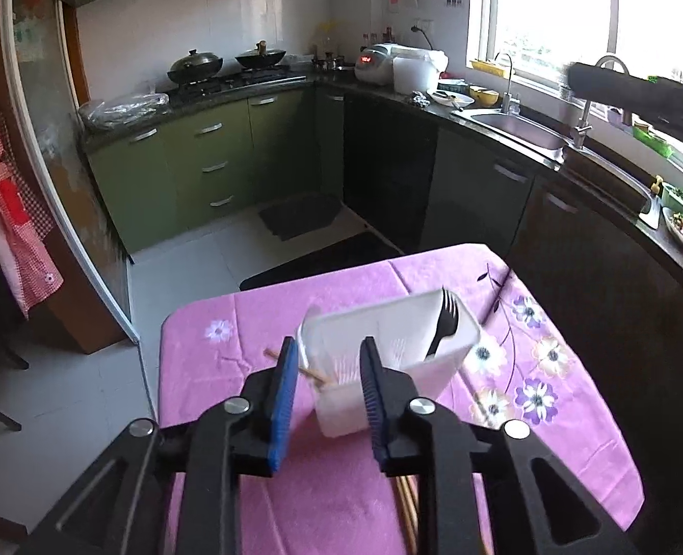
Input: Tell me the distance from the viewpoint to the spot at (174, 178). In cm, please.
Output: 141.7 cm
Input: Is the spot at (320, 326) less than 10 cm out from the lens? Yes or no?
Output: No
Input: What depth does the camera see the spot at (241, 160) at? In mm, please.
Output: 1572 mm
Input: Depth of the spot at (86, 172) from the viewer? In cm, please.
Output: 109.2 cm
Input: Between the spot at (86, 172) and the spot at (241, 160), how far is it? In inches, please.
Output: 33.8 in
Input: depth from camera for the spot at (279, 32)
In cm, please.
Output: 160.5 cm
